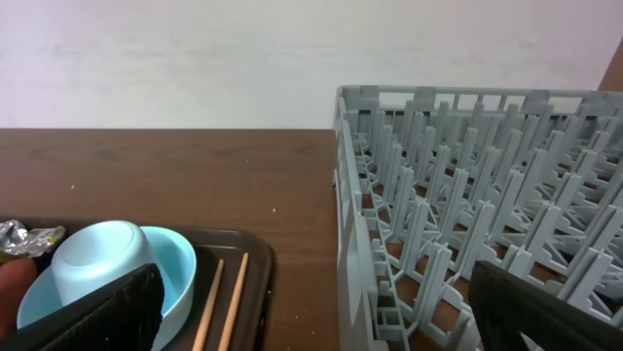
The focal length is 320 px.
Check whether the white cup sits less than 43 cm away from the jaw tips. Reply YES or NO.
YES

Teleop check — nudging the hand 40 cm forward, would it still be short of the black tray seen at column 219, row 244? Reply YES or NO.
NO

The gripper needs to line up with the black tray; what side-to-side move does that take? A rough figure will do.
10 cm left

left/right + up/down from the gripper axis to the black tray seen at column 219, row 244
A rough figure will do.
10 cm left; 14 cm down

